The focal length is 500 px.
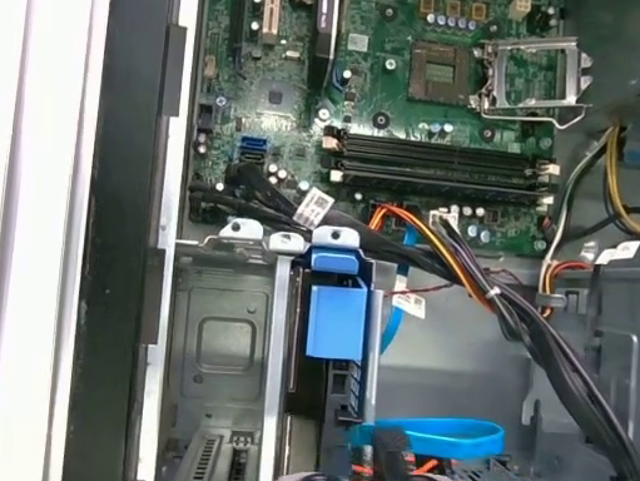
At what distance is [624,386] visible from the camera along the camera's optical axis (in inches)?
10.10

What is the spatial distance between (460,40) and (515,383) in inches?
9.67

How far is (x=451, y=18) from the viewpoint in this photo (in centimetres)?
33.9

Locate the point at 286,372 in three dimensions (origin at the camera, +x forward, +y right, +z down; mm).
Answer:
(183, -13, 49)

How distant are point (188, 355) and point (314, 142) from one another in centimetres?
16.2

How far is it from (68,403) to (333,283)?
0.315 feet

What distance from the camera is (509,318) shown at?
0.27m

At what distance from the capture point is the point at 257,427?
0.32 meters

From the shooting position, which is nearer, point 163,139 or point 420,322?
point 163,139

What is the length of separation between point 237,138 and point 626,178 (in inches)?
11.23

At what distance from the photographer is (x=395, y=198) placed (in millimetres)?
327

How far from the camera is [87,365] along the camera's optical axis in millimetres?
155

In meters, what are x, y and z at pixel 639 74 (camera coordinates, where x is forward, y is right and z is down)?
(0.282, 0.183, -0.095)

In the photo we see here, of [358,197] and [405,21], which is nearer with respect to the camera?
[358,197]

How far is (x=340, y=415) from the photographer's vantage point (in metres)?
0.18

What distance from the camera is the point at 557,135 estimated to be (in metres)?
0.36

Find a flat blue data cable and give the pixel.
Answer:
(427,431)

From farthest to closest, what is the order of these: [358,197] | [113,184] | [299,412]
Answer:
[358,197]
[299,412]
[113,184]
